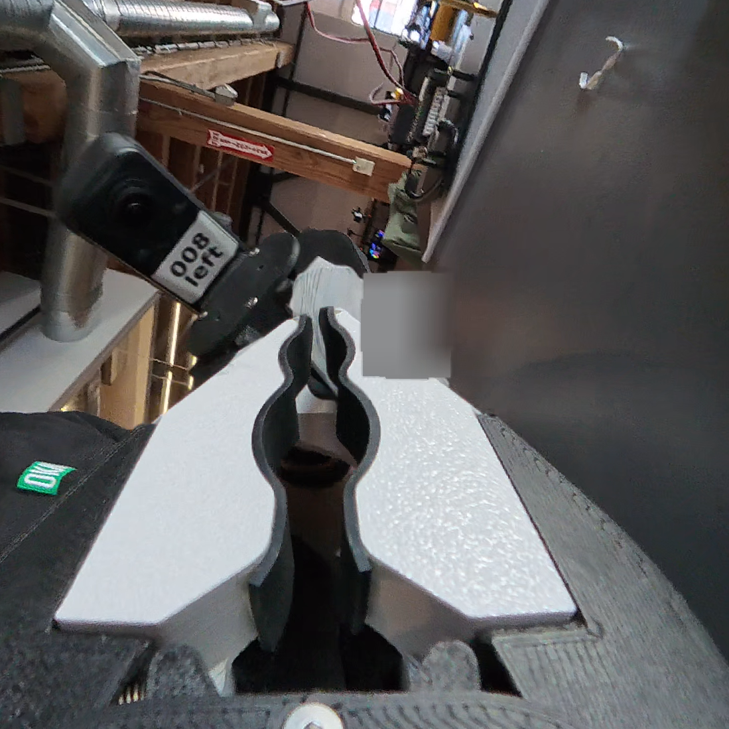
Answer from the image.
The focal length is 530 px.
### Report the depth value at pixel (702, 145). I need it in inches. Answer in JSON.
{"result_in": 5.4}

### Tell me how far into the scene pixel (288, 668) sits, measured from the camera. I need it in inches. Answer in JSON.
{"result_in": 10.3}

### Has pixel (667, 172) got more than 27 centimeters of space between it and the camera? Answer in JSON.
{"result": false}

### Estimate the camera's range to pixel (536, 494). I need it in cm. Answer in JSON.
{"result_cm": 8.4}

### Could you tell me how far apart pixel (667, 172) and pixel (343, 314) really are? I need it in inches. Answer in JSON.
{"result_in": 3.7}

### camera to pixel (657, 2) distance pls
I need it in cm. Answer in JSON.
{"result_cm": 18.2}

